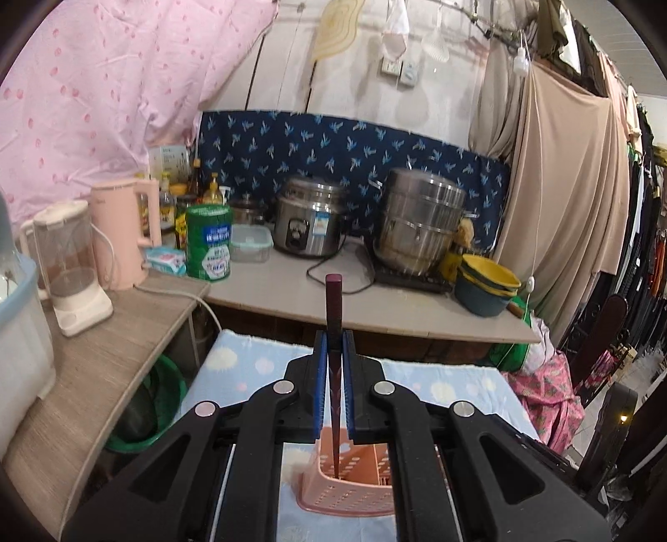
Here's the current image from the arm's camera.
The span of the rice cooker at pixel x=311, y=221 from edge to edge is 23.0 cm.
For the steel steamer pot at pixel x=418, y=221 versus the dark red chopstick at pixel x=334, y=304, closer to the camera is the dark red chopstick.
As for the rice cooker at pixel x=311, y=221 and the counter at pixel x=375, y=309, the farther away is the rice cooker.
From the camera's viewpoint, the farther of the pink kettle at pixel x=124, y=233 and the green tin at pixel x=208, y=242 is the green tin.
